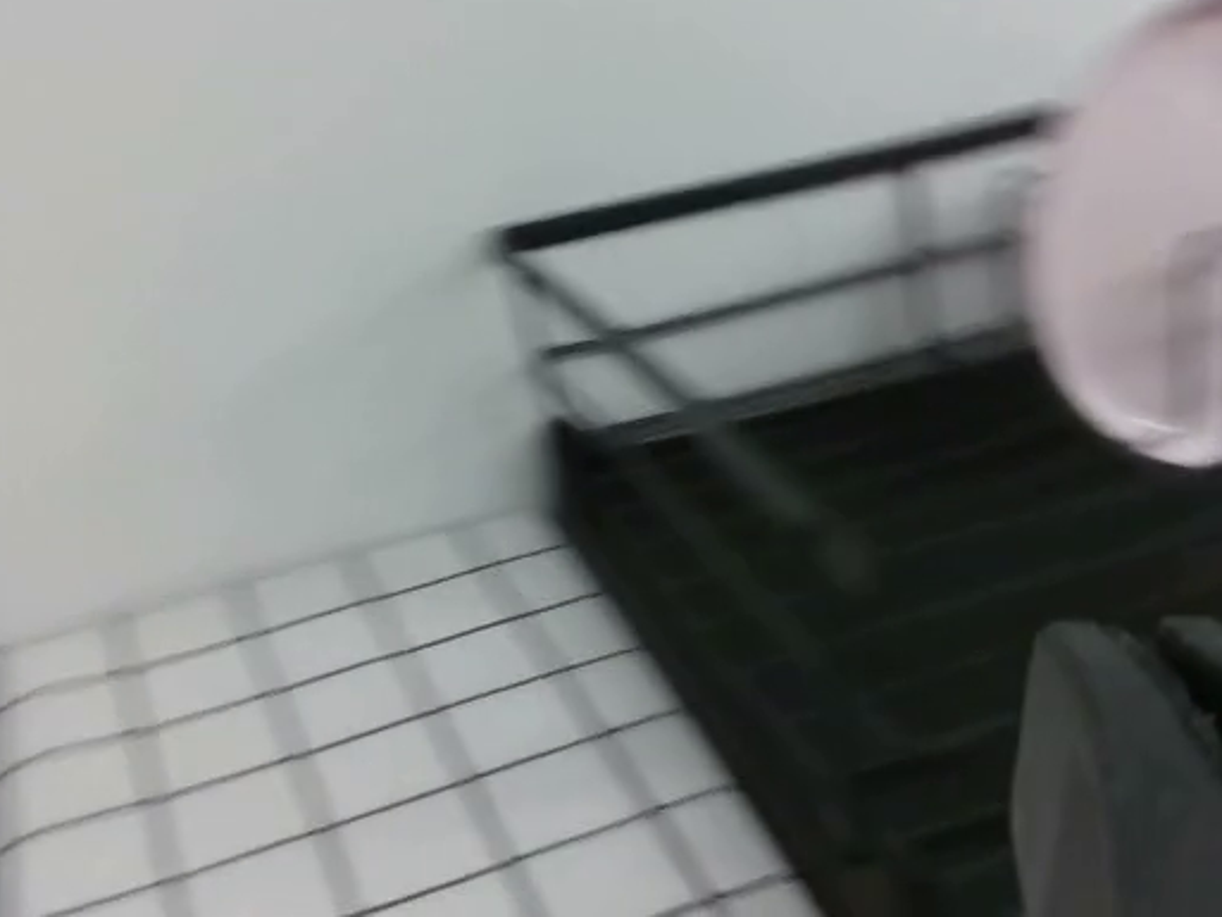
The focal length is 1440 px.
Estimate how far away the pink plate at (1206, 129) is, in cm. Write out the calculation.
Actual span: about 16.4 cm
Edge pixels: (1182, 3), (1182, 463)
Span in pixels = 463 - 3 = 460 px
Depth = focal length * actual span / span in pixels = 1440 * 16.4 / 460 = 51.3 cm
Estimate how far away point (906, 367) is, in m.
0.678
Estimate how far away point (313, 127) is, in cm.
52.8
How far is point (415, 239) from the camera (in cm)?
55.8
